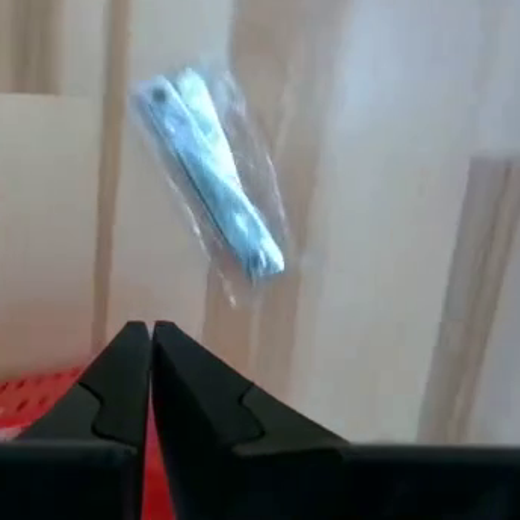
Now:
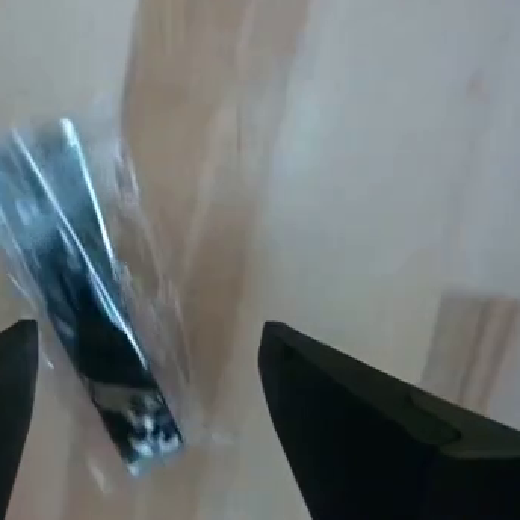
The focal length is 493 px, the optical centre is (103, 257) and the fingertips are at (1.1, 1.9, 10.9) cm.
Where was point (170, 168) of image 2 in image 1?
[264, 88]
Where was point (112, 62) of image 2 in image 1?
[222, 22]
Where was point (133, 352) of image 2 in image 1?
[248, 207]
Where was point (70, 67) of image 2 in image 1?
[195, 29]
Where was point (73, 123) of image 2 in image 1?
[199, 66]
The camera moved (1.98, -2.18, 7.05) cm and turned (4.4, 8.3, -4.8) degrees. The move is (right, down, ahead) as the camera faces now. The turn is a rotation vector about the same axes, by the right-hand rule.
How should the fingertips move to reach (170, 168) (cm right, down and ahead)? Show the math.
Match in image 1: (264, 88)
Lens distortion: small
Corrected for the turn = (264, 88) rotated by (-4.4, -8.3, 4.8) degrees = (197, 145)
Parallax in x = 197 - 170 = 27 px
Pixels from centre = 197 - 103 = 94 px
Depth = (focal length × move right - pixels from centre × move ahead) / parallax = (493 × 1.98 - 94 × 7.05) / 27 = (976.14 - 662.7) / 27 = 313.44 / 27 = 11.6 cm
Right of the camera = (x - centre x) × depth / focal length = (170 - 103) × 11.6 / 493 = 1.6 cm
Down from the camera = (y - centre y) × depth / focal length = (168 - 257) × 11.6 / 493 = -2.1 cm
From the fingertips = (right, down, depth) - fingertips = (1.6, -2.1, 11.6) - (1.1, 1.9, 10.9) = (0.5, -4.0, 0.7) cm
Between the fingers? no
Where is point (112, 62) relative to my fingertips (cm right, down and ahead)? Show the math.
Match in image 1: (222, 22)
Lens distortion: small
Corrected for the turn = (222, 22) rotated by (-4.4, -8.3, 4.8) degrees = (162, 79)
Parallax in x = 162 - 112 = 50 px
Pixels from centre = 162 - 103 = 59 px
Depth = (focal length × move right - pixels from centre × move ahead) / parallax = (493 × 1.98 - 59 × 7.05) / 50 = (976.14 - 415.95) / 50 = 560.19 / 50 = 11.2 cm
Right of the camera = (x - centre x) × depth / focal length = (112 - 103) × 11.2 / 493 = 0.2 cm
Down from the camera = (y - centre y) × depth / focal length = (62 - 257) × 11.2 / 493 = -4.4 cm
From the fingertips = (right, down, depth) - fingertips = (0.2, -4.4, 11.2) - (1.1, 1.9, 10.9) = (-0.9, -6.3, 0.3) cm
Between the fingers? no
